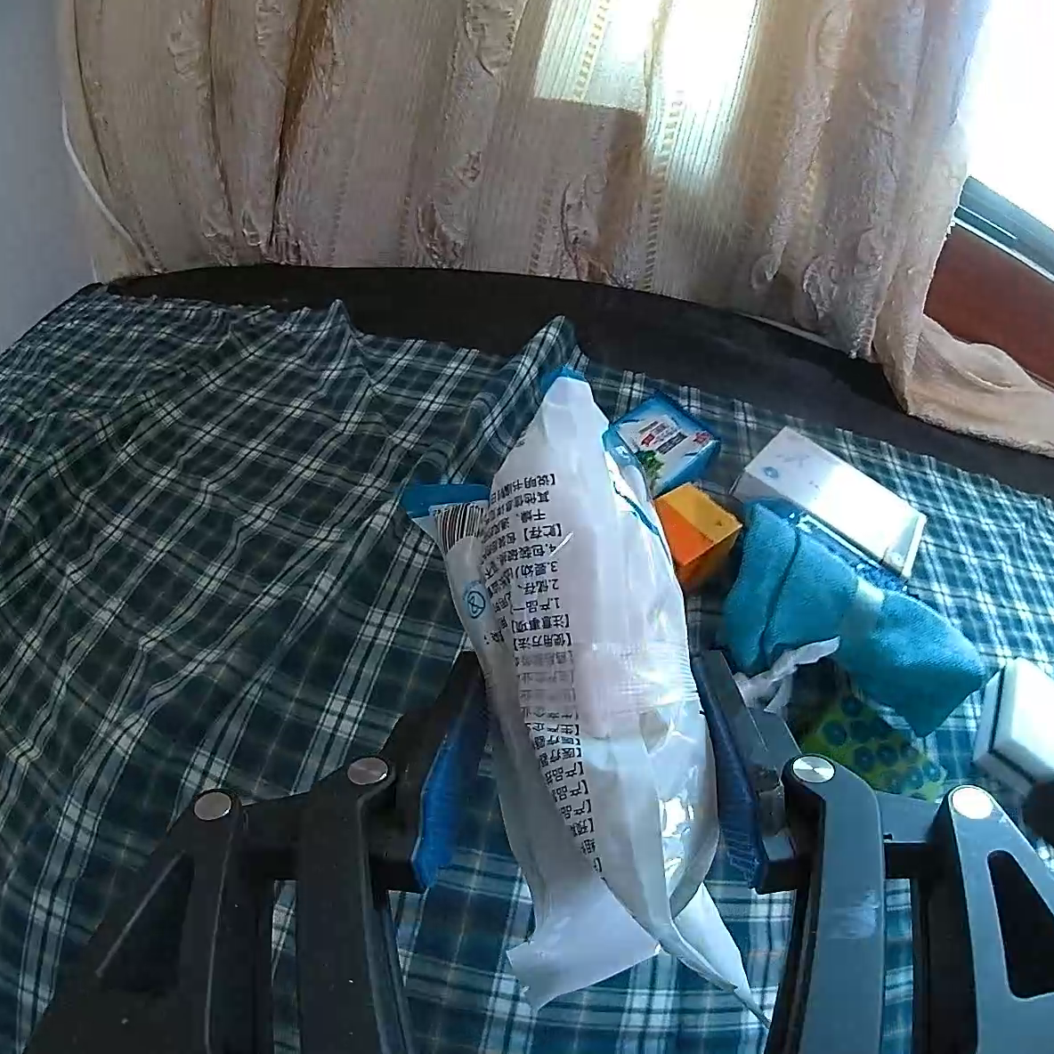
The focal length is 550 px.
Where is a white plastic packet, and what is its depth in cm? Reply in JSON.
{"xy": [591, 653], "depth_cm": 9.6}
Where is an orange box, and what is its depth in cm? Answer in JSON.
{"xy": [698, 533], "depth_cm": 21.6}
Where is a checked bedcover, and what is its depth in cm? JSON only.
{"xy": [146, 520], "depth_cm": 20.1}
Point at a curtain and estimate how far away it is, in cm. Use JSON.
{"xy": [413, 75], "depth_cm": 27.6}
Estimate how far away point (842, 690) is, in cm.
19.2
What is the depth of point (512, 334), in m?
0.366
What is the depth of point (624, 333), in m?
0.390
